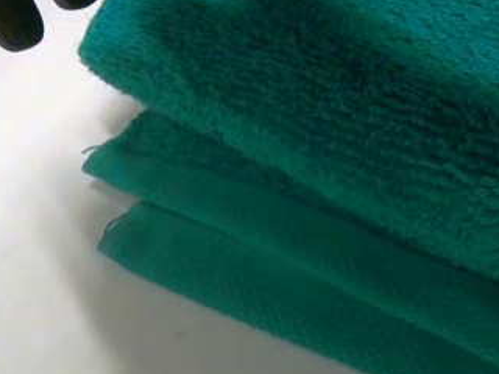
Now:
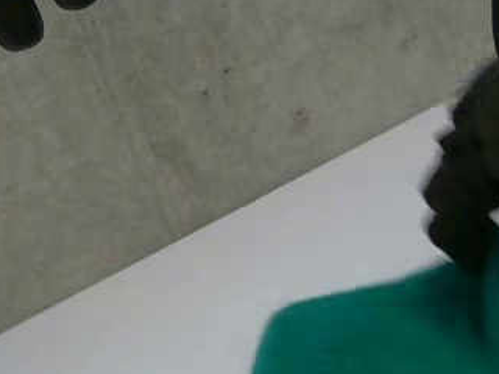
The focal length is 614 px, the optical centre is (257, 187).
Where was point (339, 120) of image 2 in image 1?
out of view
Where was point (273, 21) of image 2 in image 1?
out of view
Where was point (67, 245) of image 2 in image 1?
out of view
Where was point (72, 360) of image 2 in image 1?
out of view
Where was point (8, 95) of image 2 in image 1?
out of view
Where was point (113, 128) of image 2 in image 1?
out of view
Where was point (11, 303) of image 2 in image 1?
out of view
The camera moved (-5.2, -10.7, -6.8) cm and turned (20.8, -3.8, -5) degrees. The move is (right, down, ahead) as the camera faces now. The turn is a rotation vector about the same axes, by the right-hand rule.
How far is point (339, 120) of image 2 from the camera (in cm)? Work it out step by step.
Same point in image 1: out of view, so can't triangulate
Depth: about 84.4 cm
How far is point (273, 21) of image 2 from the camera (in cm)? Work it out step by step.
Same point in image 1: out of view, so can't triangulate
Depth: about 78.1 cm
